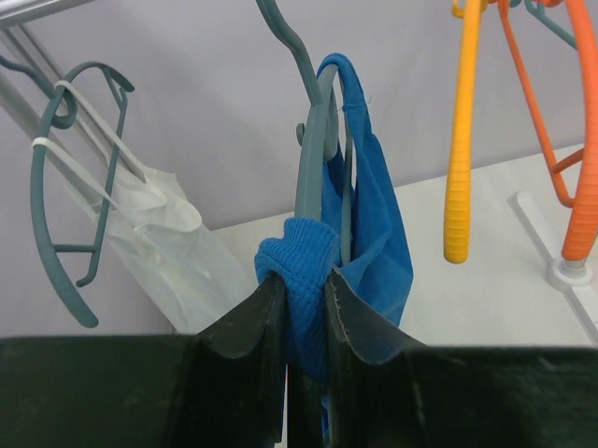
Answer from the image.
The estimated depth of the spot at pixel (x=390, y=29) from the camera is 58.2 cm.
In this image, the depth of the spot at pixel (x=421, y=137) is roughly 73.9 cm.
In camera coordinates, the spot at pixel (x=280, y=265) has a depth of 12.1 cm.
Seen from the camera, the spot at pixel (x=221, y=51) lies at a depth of 58.6 cm.
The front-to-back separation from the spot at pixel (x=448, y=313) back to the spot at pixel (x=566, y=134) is 16.2 cm.
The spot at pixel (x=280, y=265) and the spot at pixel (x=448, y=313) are 55.8 cm apart.
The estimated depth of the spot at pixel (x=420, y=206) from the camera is 76.8 cm.
